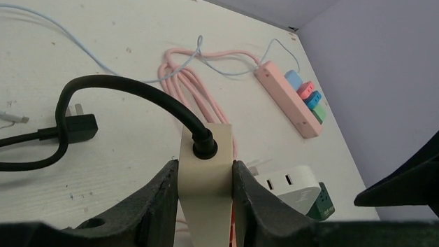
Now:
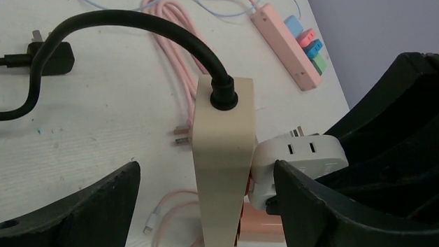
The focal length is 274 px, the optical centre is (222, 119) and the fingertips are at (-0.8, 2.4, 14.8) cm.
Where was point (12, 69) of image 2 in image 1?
[43, 141]
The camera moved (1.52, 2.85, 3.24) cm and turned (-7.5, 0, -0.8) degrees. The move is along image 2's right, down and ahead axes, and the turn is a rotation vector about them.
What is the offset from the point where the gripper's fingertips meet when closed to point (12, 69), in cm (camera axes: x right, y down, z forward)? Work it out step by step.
Same point in image 1: (43, 141)
Lens distortion: small
Without the rotation = (43, 141) rotated by (7.5, 0, 0.8) degrees = (43, 103)
Parallax in y = 103 - 69 = 34 px
Pixels from centre = 103 - 119 = -16 px
Depth = (focal length * move down - pixels from centre * move ahead) / parallax = (274 * 2.85 - (-16) * 3.24) / 34 = (780.9 - (-51.84)) / 34 = 832.74 / 34 = 24.5 cm
Right of the camera ≈ -19.1 cm
Down from the camera ≈ -4.5 cm
From the fingertips = (right, down, depth) - fingertips = (-19.1, -4.5, 24.5) - (-0.8, 2.4, 14.8) = (-18.3, -6.9, 9.7) cm
Would closing now pinch that exact spot? no
